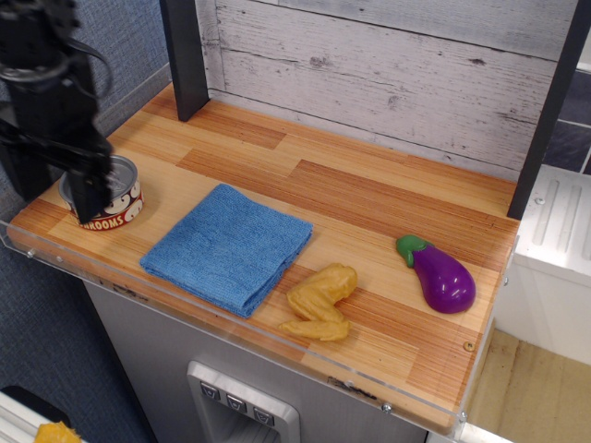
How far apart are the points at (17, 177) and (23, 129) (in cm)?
4.7
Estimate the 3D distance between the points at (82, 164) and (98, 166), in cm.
1.0
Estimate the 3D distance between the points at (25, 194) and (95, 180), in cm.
7.1
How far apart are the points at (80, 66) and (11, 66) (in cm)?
4.2
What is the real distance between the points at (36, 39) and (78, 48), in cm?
4.3
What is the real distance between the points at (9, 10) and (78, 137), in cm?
8.2
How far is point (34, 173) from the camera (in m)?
0.400
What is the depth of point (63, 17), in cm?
32.4
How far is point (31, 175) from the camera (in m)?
0.398
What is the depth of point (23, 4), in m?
0.308
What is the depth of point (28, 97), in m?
0.333
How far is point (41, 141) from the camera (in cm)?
35.2
